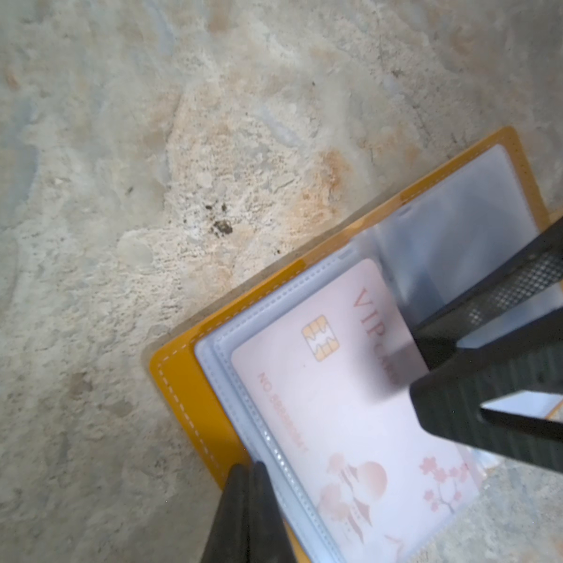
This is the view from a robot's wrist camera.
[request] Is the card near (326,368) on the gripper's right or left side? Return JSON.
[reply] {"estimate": "right"}
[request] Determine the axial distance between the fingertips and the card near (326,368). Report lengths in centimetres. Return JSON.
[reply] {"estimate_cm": 1.8}
